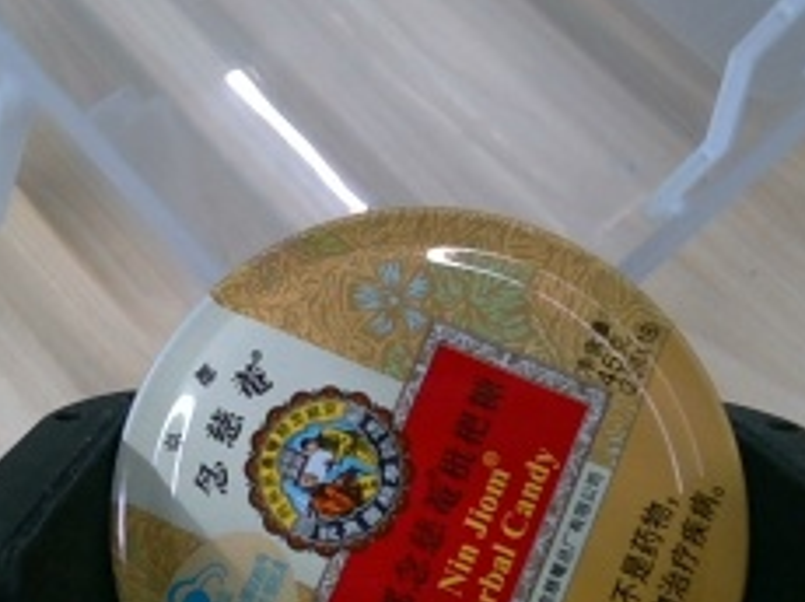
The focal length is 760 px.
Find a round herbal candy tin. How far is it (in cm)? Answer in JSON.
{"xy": [432, 533], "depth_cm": 6.9}
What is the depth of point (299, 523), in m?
0.070
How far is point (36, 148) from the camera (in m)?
0.268
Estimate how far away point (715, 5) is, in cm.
29.1
